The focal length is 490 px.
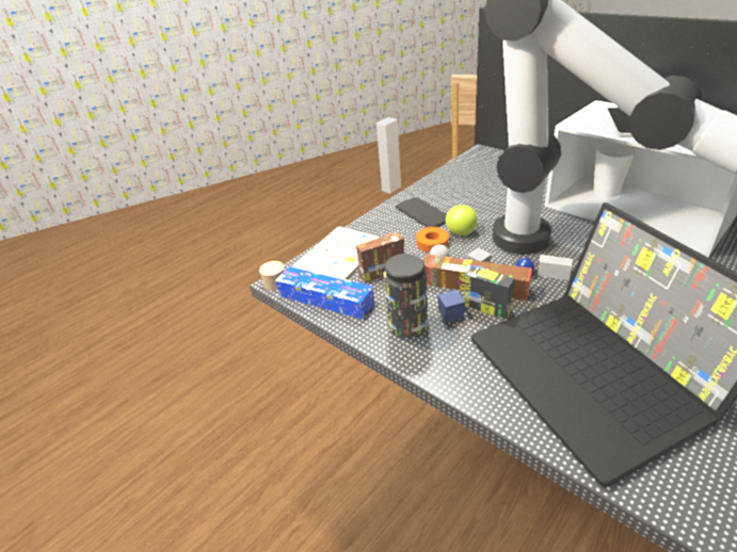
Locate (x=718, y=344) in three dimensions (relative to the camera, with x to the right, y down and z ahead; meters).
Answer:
(0.463, 0.091, 0.628)

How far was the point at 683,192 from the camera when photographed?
42.77 inches

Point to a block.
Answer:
(555,268)

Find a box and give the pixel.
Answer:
[489,292]

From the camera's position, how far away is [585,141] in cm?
115.6

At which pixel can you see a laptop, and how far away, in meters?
(637, 346), 0.738 meters

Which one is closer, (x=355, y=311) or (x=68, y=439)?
(x=355, y=311)

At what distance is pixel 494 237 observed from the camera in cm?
102.5

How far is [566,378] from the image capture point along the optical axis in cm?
71.7

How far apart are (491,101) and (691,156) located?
0.620m

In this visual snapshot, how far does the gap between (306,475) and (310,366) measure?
0.476 meters

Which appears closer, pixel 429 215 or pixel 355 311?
pixel 355 311

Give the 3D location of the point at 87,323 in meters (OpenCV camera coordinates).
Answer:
(-1.296, 0.219, 2.333)

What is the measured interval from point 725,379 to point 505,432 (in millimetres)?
295

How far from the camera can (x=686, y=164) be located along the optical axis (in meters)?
1.054

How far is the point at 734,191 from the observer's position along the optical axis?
85.0 centimetres

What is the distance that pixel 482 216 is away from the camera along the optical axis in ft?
3.705

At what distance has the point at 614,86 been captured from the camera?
0.769m

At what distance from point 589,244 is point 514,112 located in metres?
0.270
